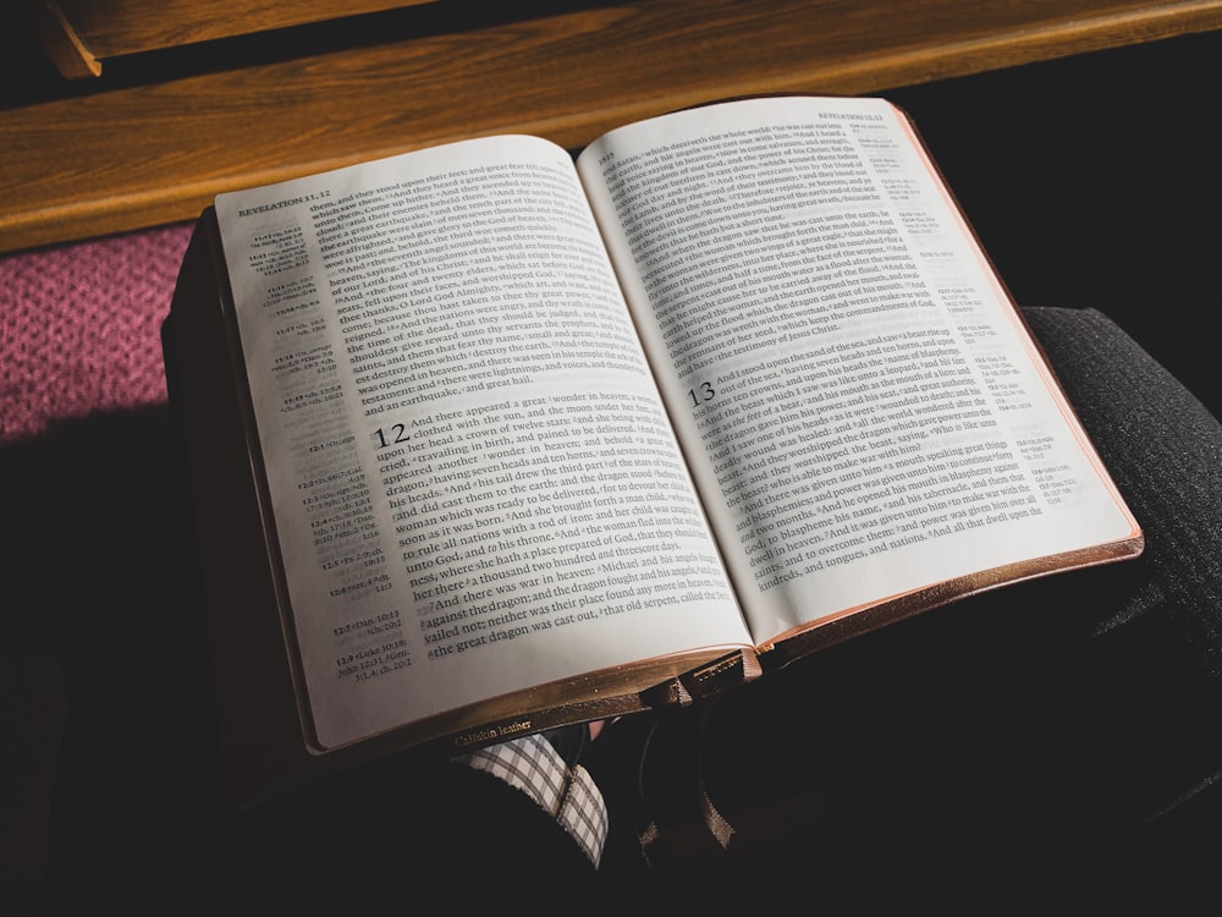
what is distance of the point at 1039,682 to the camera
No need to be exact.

42 cm

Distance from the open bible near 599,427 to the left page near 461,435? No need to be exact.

4 cm

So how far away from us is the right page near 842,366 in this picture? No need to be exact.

37 cm

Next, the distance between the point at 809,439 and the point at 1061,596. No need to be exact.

12 cm

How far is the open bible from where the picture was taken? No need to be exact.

36 cm

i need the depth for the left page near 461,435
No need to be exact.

35 cm

